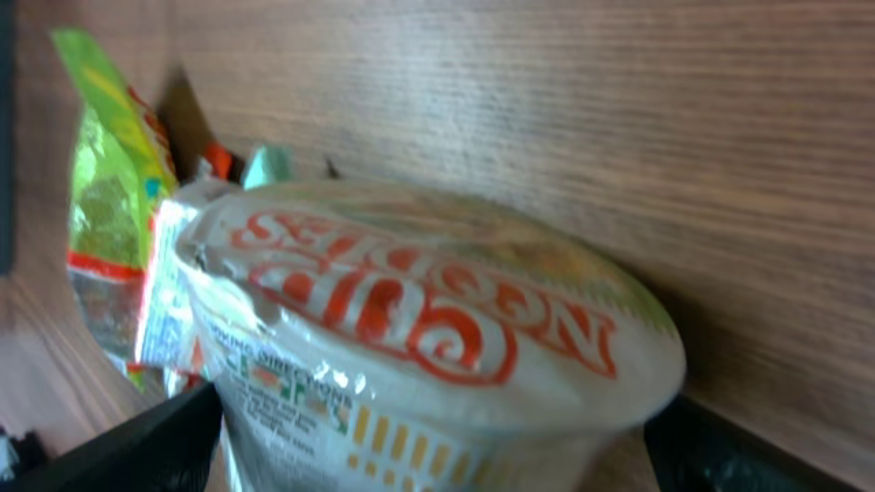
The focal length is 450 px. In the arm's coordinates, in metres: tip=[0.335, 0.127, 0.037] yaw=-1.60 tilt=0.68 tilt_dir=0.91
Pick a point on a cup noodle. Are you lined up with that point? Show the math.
Cup noodle: at (439, 350)
Spot straight below the gripper: (432, 407)
Gap right in the picture: about 0.012 m
Gap up in the picture: about 0.018 m
Picture right, in the arm's axes = (cos(yaw), sin(yaw)) = (cos(-1.60), sin(-1.60)) = (-0.029, -1.000)
Picture up, in the arm's axes = (-sin(yaw), cos(yaw)) = (1.000, -0.029)
Move = gap right * picture right + gap up * picture up = 0.012 * (-0.029, -1.000) + 0.018 * (1.000, -0.029) = (0.018, -0.013) m
New position = tip + move = (0.335, 0.127) + (0.018, -0.013) = (0.353, 0.114) m
Distance to move = sqrt(0.018^2 + (-0.013)^2) = 0.022 m
Lined up (within 0.02 m)? 0.022 >= 0.02, so no
